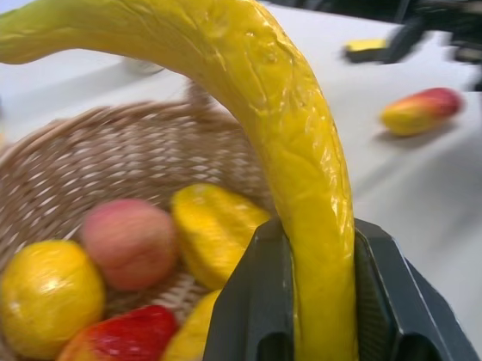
Operator: Checking: how far is the basket from my camera right now?
Robot: 251 mm.
Operator: how wide would u say the mango seen at x=126, y=234 is
Robot: 53 mm.
Operator: From where this photo was taken, how far away is the mango seen at x=126, y=234?
Robot: 215 mm.
Operator: Let me know the depth of the banana.
Robot: 77 mm.
